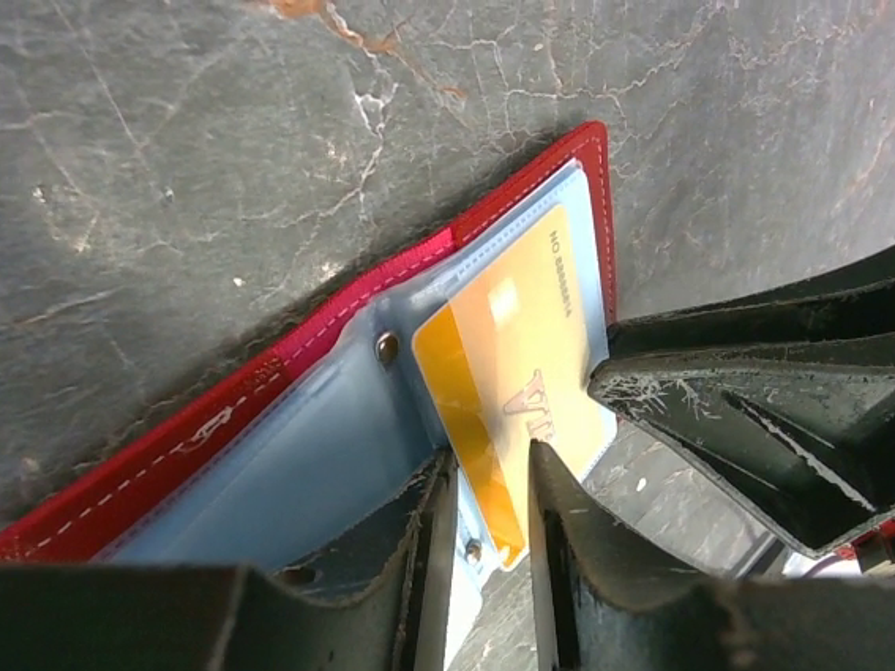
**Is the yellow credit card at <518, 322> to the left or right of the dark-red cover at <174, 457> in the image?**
right

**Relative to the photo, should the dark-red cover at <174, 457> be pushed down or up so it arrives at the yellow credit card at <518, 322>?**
up

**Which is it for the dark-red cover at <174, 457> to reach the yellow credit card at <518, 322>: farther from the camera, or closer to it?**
farther

